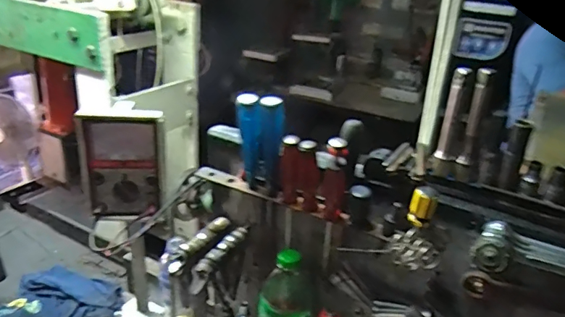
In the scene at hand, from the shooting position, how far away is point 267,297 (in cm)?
68.2

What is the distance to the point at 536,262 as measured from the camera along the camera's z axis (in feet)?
1.560

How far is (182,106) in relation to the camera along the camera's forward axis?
1298 mm

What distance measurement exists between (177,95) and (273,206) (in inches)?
28.84

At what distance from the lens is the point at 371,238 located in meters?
0.567

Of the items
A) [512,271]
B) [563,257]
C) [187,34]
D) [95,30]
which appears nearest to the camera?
[563,257]

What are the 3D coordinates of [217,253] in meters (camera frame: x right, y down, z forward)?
(-0.089, 0.130, 0.645)

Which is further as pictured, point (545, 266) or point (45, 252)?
point (45, 252)

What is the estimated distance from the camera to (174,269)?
0.648 metres

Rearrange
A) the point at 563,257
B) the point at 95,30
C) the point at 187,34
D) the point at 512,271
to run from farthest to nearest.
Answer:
the point at 187,34 → the point at 95,30 → the point at 512,271 → the point at 563,257

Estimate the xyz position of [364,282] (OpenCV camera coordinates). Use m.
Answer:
(0.107, 0.161, 0.613)

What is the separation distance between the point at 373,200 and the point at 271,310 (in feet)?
0.700

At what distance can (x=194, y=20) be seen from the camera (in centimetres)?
125.4

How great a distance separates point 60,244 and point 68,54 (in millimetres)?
451

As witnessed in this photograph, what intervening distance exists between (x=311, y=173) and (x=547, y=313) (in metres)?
0.304

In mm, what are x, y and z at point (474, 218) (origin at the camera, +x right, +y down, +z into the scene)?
(214, 67, 525)

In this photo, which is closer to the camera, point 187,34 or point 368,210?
point 368,210

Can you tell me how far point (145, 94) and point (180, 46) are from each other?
0.704 feet

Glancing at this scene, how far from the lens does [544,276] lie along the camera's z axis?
50.3 cm

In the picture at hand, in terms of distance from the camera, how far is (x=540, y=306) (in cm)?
52.0

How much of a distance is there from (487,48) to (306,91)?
1.058 meters

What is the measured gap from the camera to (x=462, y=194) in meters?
0.521

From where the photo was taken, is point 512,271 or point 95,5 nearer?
point 512,271
